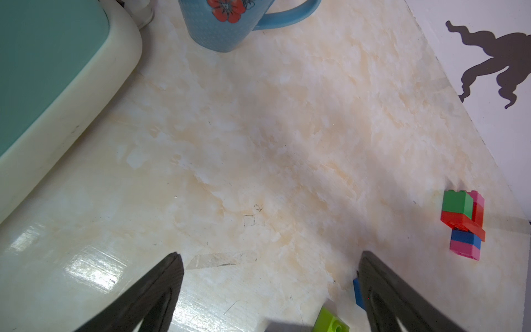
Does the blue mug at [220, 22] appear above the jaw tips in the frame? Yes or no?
Yes.
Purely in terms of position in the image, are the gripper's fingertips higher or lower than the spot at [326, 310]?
Higher.
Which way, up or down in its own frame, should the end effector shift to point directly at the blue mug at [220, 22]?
Up.
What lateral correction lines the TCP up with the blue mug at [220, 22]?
Left: 36 millimeters.
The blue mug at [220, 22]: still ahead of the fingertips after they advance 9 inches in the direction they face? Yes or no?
No.
